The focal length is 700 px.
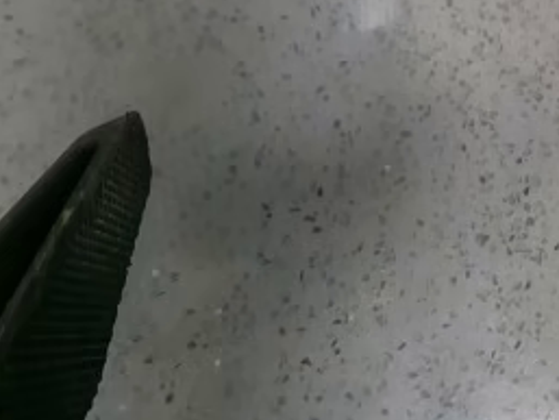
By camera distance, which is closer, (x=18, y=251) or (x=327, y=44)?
(x=18, y=251)

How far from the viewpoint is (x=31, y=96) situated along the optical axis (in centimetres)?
27.1

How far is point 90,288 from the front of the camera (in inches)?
3.95

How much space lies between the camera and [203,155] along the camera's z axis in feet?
0.860

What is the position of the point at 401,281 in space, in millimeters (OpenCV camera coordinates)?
(44, 25, 251)

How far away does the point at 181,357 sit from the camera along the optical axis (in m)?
0.255

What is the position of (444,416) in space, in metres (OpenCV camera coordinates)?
(0.058, 0.072, 0.245)

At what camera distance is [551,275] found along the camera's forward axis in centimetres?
24.6

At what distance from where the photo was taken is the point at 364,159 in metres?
0.256

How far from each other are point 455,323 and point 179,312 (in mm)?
98

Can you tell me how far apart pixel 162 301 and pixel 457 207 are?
0.111 m

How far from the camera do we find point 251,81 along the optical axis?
0.864 feet

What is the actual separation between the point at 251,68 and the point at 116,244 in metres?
0.165

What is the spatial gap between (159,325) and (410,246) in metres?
0.093

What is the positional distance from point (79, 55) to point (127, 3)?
0.027m

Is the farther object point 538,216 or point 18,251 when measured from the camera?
point 538,216

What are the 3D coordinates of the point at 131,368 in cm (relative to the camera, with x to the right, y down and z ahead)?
(-5.1, 5.5, 25.7)

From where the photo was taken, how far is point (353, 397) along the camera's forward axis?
24.8 cm

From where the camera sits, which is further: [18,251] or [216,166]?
[216,166]

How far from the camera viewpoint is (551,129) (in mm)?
251

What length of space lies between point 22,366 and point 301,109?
0.624 feet
